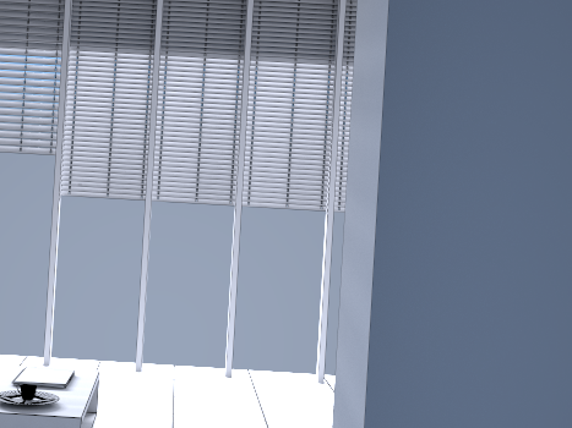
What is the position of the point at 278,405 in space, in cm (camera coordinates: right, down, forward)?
(-6, 133, 765)

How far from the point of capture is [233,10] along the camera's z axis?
28.1ft

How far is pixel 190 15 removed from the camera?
849cm

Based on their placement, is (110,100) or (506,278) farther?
(110,100)

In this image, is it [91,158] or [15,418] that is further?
[91,158]

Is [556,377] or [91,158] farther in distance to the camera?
[91,158]

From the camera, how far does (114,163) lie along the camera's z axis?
27.8 feet

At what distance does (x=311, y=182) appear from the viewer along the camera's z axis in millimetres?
8650

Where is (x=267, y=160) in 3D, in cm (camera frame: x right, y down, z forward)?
(-15, -42, 861)

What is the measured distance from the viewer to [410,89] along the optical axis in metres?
2.31

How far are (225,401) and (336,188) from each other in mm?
2015

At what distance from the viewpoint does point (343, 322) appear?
2.24m

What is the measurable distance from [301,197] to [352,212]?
6.44 meters

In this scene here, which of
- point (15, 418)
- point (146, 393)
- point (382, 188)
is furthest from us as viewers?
point (146, 393)

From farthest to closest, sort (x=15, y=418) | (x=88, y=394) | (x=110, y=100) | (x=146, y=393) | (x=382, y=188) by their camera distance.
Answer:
(x=110, y=100)
(x=146, y=393)
(x=88, y=394)
(x=15, y=418)
(x=382, y=188)

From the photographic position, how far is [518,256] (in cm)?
234

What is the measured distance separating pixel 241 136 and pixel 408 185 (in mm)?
6193

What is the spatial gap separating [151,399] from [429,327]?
540cm

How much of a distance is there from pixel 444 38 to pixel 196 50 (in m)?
6.36

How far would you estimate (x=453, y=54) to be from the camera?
2.31 metres

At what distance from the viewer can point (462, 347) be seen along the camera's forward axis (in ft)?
7.68

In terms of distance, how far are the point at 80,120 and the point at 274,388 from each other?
2.57 m

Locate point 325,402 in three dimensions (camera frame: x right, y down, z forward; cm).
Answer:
(27, 134, 786)
